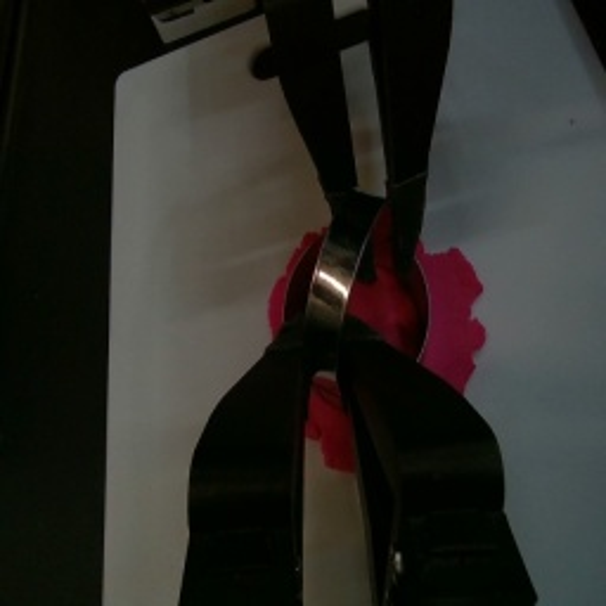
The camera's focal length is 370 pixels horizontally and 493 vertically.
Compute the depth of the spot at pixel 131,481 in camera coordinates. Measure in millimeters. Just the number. 191
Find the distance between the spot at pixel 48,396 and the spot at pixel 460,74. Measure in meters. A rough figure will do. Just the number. 0.27
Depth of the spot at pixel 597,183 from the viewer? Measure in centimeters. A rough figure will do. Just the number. 18
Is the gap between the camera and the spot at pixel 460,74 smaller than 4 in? No
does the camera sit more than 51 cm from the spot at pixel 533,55 No
